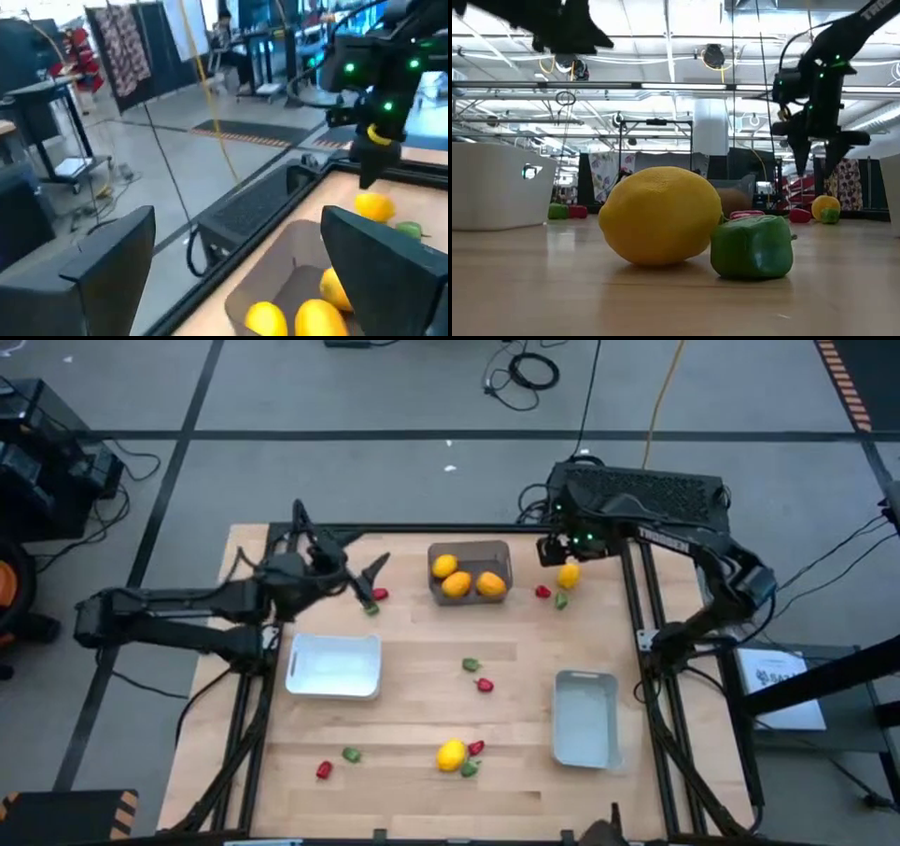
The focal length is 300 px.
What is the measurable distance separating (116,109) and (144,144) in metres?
1.89

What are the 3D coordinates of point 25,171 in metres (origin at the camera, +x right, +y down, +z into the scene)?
(-1.414, 0.023, 2.094)

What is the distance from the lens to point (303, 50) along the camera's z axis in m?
4.56

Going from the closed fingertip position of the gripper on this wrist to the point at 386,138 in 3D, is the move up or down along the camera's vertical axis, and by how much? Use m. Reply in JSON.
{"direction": "up", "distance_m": 0.061}

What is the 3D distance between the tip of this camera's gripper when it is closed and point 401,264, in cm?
5.2

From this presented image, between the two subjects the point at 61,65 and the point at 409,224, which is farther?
the point at 61,65

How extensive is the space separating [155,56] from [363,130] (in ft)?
18.58

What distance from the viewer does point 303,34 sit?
4.57 meters

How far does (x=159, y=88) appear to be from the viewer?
5.72 metres

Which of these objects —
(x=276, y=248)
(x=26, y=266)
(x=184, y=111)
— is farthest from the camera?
(x=184, y=111)

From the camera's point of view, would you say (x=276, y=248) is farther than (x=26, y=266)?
No

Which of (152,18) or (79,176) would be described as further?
(152,18)

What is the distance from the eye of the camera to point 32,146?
2.83m

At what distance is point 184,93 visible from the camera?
6.03 meters

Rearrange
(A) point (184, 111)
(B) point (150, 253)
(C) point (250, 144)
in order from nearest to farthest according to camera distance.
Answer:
(B) point (150, 253) < (C) point (250, 144) < (A) point (184, 111)

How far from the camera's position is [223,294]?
0.44 metres

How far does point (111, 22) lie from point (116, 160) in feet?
8.75

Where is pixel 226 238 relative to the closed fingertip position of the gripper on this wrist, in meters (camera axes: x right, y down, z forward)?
(0.000, 0.211, 0.881)

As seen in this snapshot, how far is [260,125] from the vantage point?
364.2 cm

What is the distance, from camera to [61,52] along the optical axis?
3.02 metres

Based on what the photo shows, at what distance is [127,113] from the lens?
5395 mm

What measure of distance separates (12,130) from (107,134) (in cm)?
234.6

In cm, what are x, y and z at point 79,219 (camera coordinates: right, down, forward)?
(-118.5, 41.5, 241.6)

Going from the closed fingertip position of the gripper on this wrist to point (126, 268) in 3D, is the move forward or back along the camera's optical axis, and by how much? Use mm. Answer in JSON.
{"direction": "back", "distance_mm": 32}

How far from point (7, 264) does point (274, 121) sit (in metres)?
2.96

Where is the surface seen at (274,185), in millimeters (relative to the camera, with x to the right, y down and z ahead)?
(201, 69, 1211)

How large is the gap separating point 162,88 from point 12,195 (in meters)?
4.18
